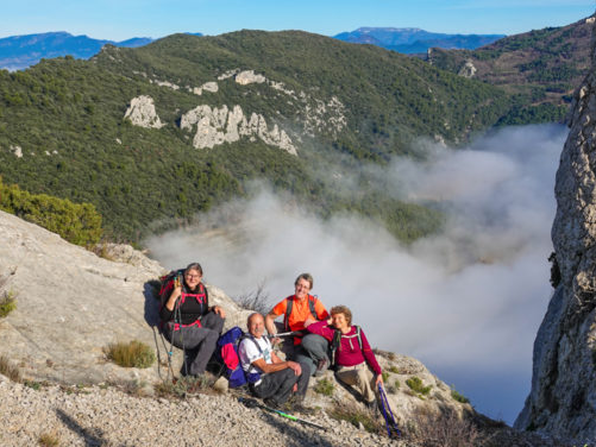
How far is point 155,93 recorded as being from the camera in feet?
254

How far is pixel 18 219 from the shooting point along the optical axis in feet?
28.4

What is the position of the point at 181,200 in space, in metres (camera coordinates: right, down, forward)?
(-15.76, -3.14, 59.23)

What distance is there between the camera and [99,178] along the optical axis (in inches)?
1895

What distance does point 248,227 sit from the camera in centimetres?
7508

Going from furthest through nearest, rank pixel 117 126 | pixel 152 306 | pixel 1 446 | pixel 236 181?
pixel 236 181, pixel 117 126, pixel 152 306, pixel 1 446

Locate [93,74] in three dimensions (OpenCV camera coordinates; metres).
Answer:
(-32.35, -23.65, 69.76)

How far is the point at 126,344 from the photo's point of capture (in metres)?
6.72

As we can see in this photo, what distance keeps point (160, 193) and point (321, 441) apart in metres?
53.5

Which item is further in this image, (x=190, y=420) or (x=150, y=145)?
(x=150, y=145)

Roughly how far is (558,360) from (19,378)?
12.2m

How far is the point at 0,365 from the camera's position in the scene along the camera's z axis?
17.7 feet

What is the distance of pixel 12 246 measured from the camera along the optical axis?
24.4ft

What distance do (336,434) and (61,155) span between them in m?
49.0

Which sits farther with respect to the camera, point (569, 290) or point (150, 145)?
point (150, 145)

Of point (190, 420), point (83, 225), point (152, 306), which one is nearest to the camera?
point (190, 420)

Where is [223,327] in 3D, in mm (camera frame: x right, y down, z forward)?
(-1290, 1800, 7521)

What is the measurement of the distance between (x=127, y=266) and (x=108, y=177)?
148 ft

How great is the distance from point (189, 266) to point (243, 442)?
9.15 feet

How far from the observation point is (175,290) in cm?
694

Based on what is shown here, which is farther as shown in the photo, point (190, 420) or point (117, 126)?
point (117, 126)

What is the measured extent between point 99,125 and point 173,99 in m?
25.7

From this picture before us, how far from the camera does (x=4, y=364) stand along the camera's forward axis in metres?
5.45
